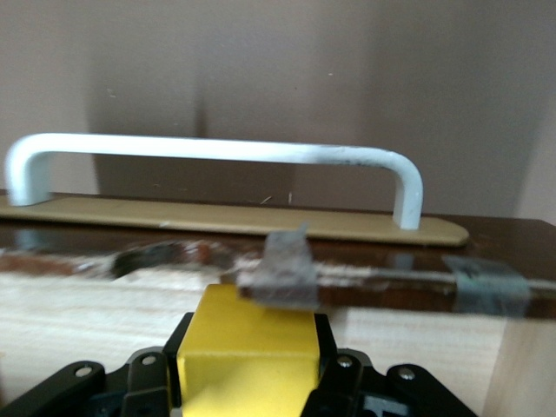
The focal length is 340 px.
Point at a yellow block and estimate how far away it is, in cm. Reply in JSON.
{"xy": [248, 356], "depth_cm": 11.3}
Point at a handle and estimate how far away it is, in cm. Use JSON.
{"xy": [28, 155], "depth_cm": 13.3}
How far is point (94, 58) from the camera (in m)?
0.262
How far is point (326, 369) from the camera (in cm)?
11.1
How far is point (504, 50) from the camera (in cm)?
23.8
